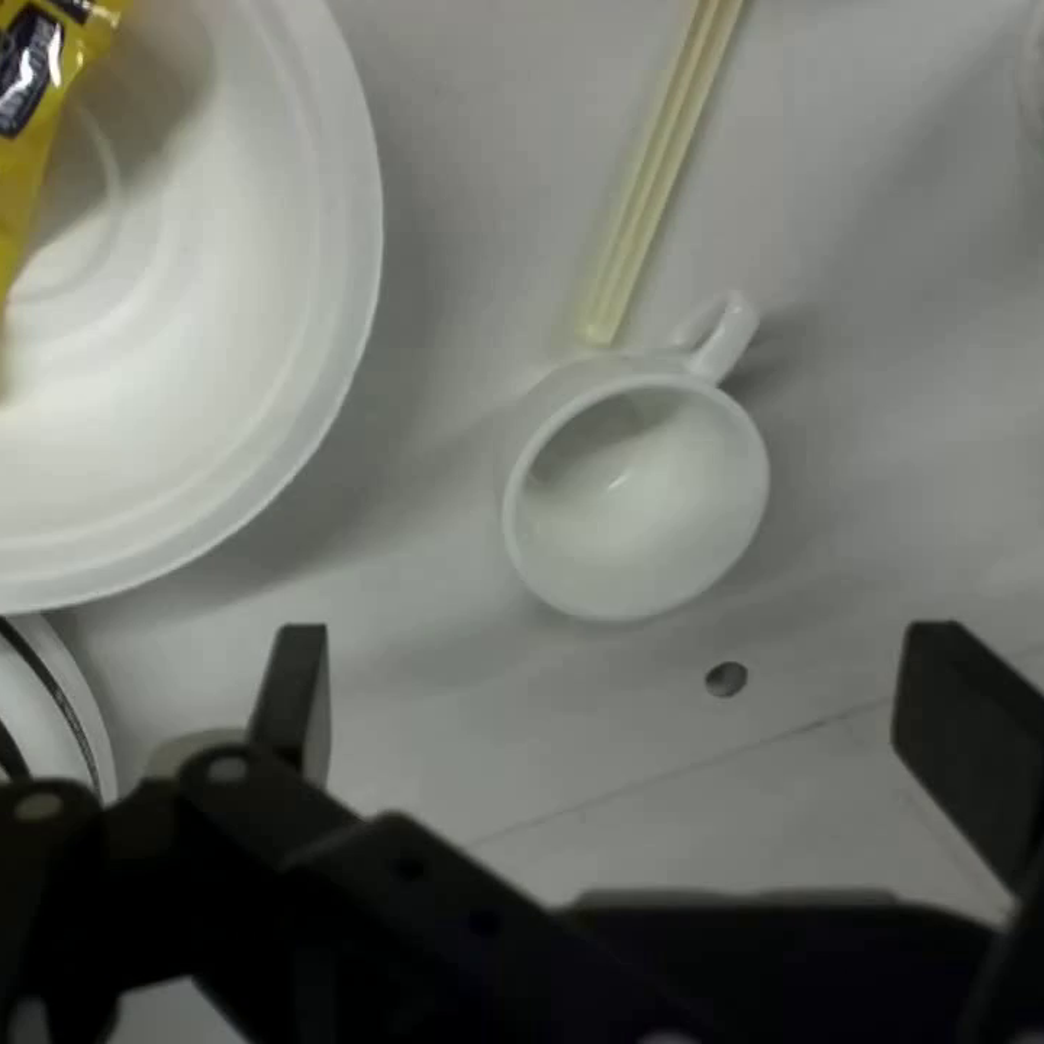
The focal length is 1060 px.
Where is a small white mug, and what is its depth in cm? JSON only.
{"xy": [634, 473], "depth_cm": 27.1}
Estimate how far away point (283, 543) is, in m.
0.285
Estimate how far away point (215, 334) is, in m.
0.241
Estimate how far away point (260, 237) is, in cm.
23.2
